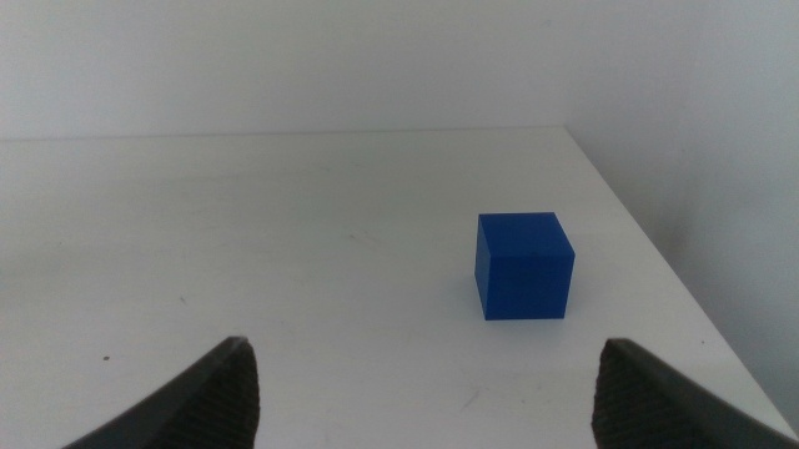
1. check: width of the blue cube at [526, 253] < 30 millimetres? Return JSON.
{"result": false}
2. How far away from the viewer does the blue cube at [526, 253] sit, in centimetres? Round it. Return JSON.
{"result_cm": 34}
